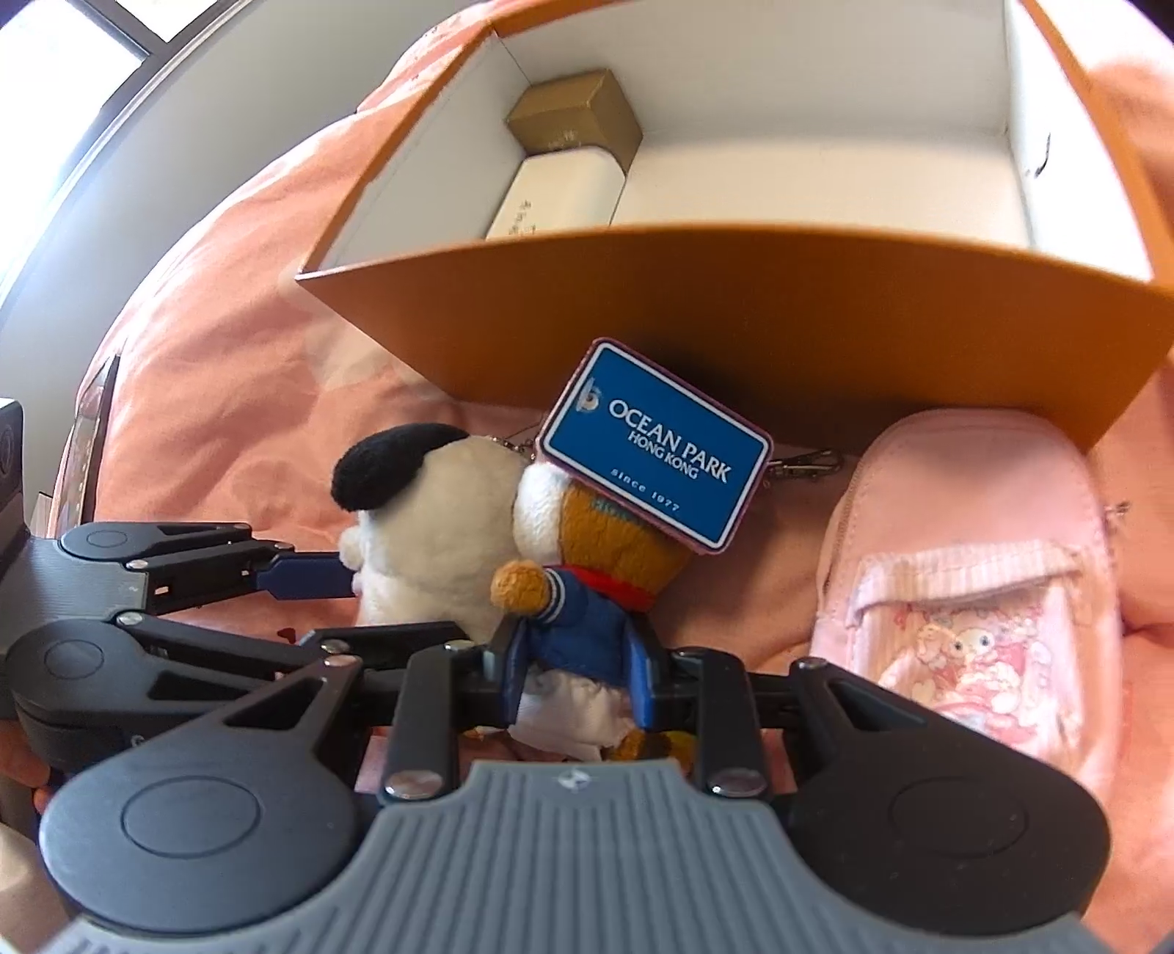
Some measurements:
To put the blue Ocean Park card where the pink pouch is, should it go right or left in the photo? right
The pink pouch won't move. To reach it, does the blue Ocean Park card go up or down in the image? down
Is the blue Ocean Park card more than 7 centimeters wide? no
